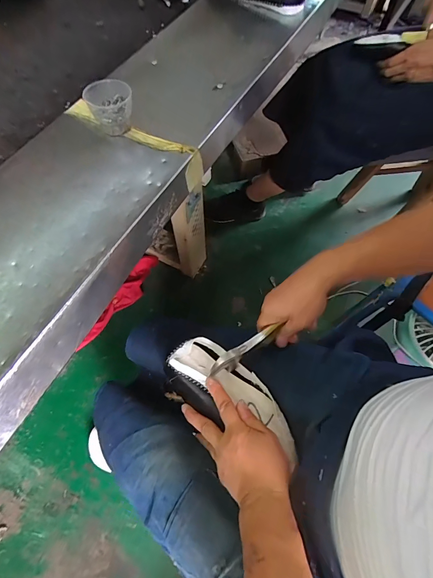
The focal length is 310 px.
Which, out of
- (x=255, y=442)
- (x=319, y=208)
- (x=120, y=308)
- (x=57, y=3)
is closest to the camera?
(x=255, y=442)

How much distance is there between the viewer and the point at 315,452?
14.61 inches

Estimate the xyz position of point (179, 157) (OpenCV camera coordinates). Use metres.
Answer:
(-0.052, -0.184, 0.433)

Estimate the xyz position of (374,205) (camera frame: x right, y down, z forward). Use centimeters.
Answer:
(66.4, -34.9, 129.4)

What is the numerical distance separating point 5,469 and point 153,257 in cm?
76.1

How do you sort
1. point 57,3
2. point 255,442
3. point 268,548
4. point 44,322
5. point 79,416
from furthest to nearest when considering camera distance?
point 79,416 → point 57,3 → point 255,442 → point 44,322 → point 268,548

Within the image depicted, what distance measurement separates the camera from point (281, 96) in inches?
34.69

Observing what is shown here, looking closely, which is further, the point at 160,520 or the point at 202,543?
the point at 160,520

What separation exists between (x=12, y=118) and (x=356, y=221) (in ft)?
3.826

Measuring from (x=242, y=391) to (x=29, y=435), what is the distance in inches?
31.93

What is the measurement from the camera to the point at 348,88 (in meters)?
0.793

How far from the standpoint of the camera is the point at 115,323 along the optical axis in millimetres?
1055

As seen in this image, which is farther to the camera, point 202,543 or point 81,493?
point 81,493

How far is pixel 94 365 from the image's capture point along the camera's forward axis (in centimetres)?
100.4

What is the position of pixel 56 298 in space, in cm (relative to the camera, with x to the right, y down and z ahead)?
(-18.1, 1.1, 34.9)

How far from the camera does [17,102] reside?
555 millimetres

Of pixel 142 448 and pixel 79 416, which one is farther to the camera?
pixel 79 416

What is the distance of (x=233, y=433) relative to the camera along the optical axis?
38.1 centimetres

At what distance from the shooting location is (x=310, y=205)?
1273 mm

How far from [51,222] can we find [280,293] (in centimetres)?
31.0

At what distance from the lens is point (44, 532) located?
2.675ft

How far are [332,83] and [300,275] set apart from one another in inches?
26.22

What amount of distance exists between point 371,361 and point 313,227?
0.850 m
